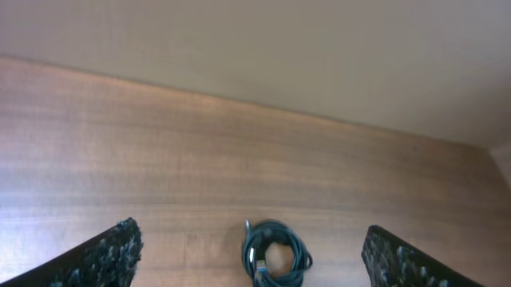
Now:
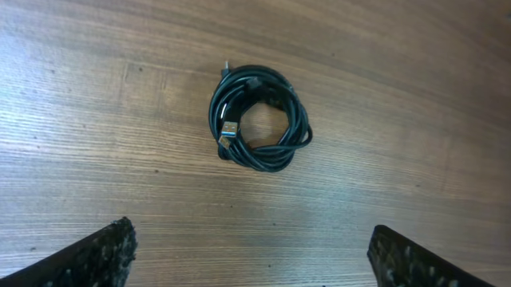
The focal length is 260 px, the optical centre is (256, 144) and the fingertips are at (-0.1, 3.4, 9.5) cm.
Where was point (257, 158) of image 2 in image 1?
[280, 283]
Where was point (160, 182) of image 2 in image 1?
out of view
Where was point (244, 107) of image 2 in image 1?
[264, 248]
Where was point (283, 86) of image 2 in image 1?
[285, 230]
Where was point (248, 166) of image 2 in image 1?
out of view
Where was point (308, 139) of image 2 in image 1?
[310, 262]
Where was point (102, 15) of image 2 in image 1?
[171, 208]
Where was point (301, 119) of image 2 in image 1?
[302, 249]
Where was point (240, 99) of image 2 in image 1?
[260, 244]
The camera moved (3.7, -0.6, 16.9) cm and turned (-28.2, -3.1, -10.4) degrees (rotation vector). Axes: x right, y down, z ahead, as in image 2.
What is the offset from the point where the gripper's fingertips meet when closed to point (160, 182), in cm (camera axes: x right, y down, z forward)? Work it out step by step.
Match in image 1: out of view, so can't triangulate
Depth ~ 26.5 cm
Right of the camera = (x - centre x) * depth / focal length = (160 - 256) * 26.5 / 260 = -9.8 cm
Down from the camera = (y - centre y) * depth / focal length = (182 - 144) * 26.5 / 260 = 3.9 cm
From the fingertips = (right, down, depth) - fingertips = (-9.8, 3.9, 26.5) - (-0.1, 3.4, 9.5) = (-9.7, 0.5, 17.0) cm
Between the fingers? no
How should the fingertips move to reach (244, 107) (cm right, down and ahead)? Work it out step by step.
Match in image 1: (264, 248)
Lens distortion: small
Without the rotation = (264, 248) rotated by (28.2, 3.1, 10.4) degrees = (271, 117)
Parallax in x = 271 - 244 = 27 px
Pixels from centre = 271 - 256 = 15 px
Depth = (focal length * move right - pixels from centre * move ahead) / parallax = (260 * 3.7 - 15 * 16.9) / 27 = (962 - 253.5) / 27 = 708.5 / 27 = 26.2 cm
Right of the camera = (x - centre x) * depth / focal length = (244 - 256) * 26.2 / 260 = -1.2 cm
Down from the camera = (y - centre y) * depth / focal length = (107 - 144) * 26.2 / 260 = -3.7 cm
From the fingertips = (right, down, depth) - fingertips = (-1.2, -3.7, 26.2) - (-0.1, 3.4, 9.5) = (-1.1, -7.1, 16.7) cm
Between the fingers? no
